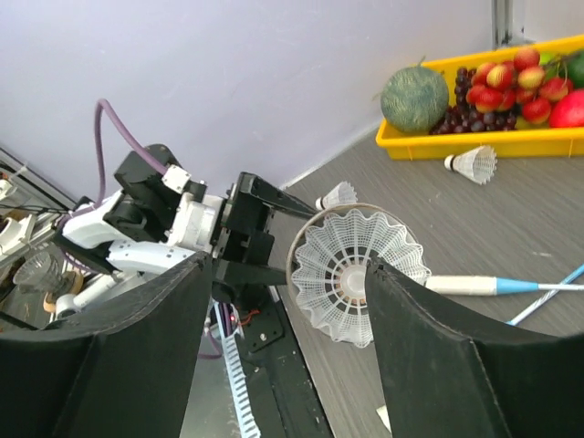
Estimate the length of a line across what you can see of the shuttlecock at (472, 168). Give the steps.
Physical span ≈ 5.5 cm
Edges: (468, 152), (477, 183)
Span in pixels = sqrt((477 - 468)^2 + (183 - 152)^2) = 32 px
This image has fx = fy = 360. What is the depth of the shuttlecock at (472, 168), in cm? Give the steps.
Distance from the camera = focal length * physical span / span in pixels = 360 * 5.5 / 32 = 61.9 cm
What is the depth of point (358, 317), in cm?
17.1
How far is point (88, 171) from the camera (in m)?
0.738
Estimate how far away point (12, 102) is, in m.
0.619
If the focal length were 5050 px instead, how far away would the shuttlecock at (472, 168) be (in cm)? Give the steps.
Distance from the camera = focal length * physical span / span in pixels = 5050 * 5.5 / 32 = 868.0 cm
